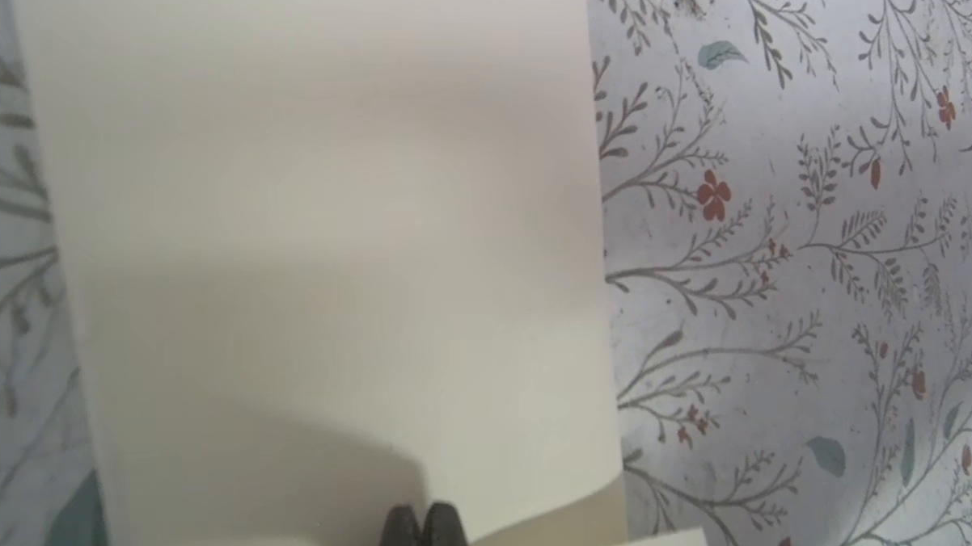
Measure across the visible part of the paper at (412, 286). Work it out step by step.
Actual size ≈ 10.3 cm
Edge pixels: (77, 347), (601, 252)
Size in the image = √((601 − 77)² + (347 − 252)²) = 533 px
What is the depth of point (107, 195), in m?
0.079
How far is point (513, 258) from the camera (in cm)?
11.4
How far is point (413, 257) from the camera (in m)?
0.102
